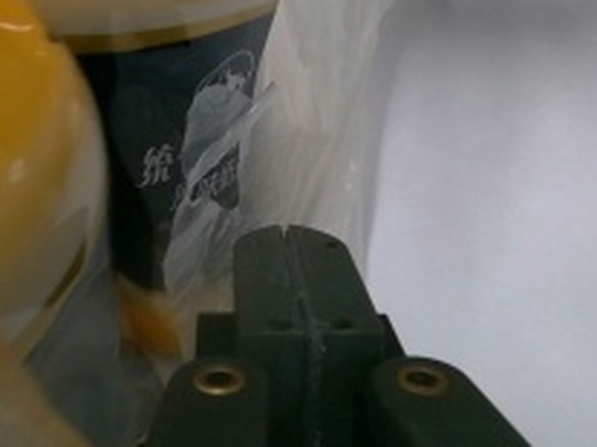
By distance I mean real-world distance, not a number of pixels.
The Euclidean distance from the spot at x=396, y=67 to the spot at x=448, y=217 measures 7.6 cm.
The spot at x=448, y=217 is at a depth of 22.6 cm.
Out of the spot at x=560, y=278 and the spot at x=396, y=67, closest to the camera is the spot at x=560, y=278.
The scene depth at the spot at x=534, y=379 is 19.4 cm.
